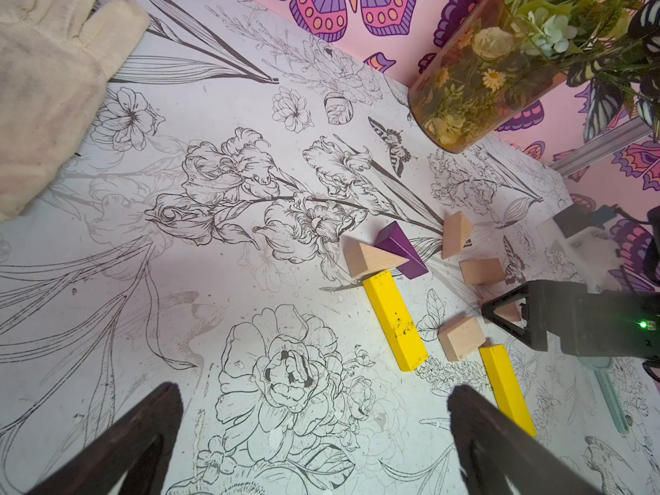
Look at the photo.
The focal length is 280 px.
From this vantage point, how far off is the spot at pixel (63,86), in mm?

203 mm

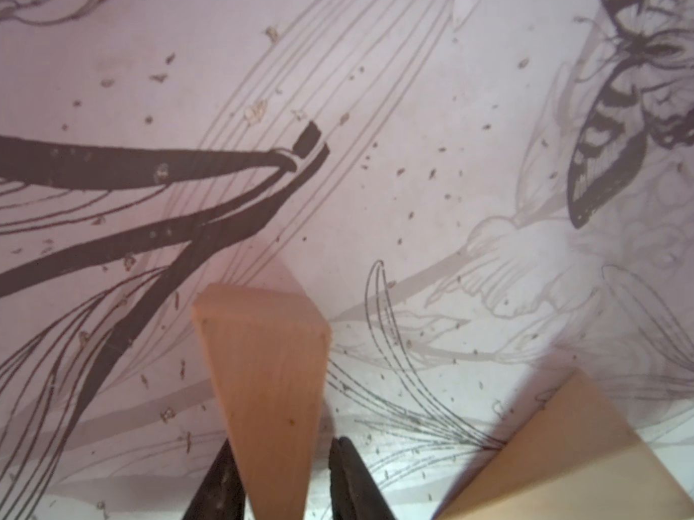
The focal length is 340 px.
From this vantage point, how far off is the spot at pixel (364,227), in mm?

97 mm

